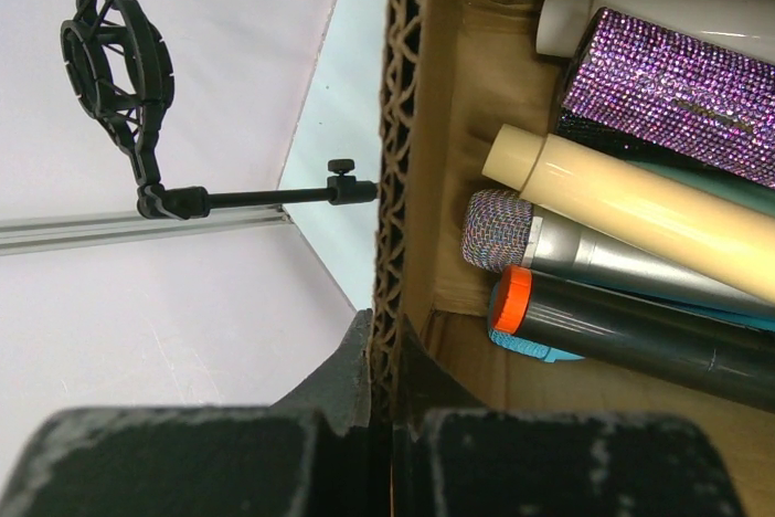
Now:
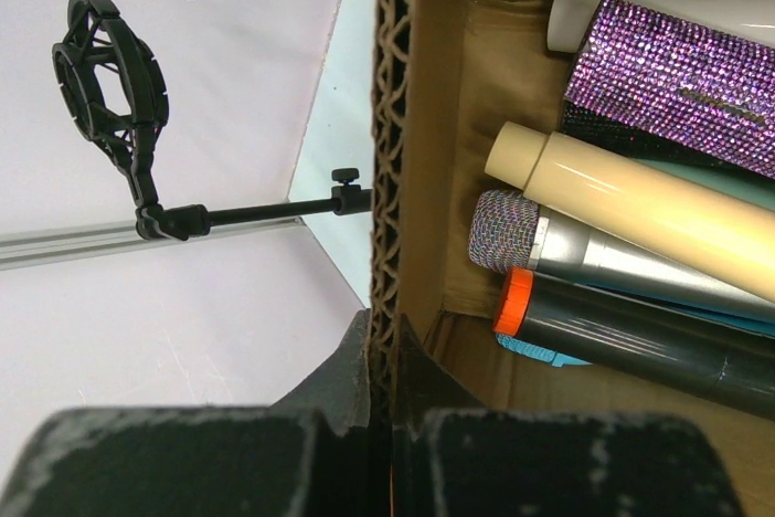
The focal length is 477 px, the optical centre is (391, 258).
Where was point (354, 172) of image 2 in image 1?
[350, 163]
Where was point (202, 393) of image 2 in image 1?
[187, 386]
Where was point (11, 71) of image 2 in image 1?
[5, 55]
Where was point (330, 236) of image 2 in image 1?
[318, 234]
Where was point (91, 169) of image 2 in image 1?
[80, 158]
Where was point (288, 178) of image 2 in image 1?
[277, 175]
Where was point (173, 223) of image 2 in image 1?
[176, 202]
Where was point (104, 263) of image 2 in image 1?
[89, 254]
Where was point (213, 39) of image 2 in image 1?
[209, 33]
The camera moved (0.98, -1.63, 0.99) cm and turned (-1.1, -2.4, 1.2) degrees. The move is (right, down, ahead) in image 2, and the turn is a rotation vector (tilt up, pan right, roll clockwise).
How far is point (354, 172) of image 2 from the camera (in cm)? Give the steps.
Same point in image 1: (350, 163)
Lens distortion: small
Corrected for the turn = (350, 163) rotated by (1.1, 2.4, -1.2) degrees = (368, 154)
Shift in y = 154 - 172 = -18 px
Pixels from centre = 154 - 258 = -104 px
Depth = (focal length * move down - pixels from centre * move ahead) / shift = (477 * (-1.63) - (-104) * 0.99) / (-18) = (-777.51 - (-102.96)) / (-18) = -674.55 / (-18) = 37.5 cm
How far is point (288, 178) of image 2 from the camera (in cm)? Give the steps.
Same point in image 1: (277, 175)
Lens distortion: small
Corrected for the turn = (277, 175) rotated by (1.1, 2.4, -1.2) degrees = (296, 169)
Shift in y = 169 - 178 = -9 px, too small to triangulate
Estimated depth: about 76.9 cm
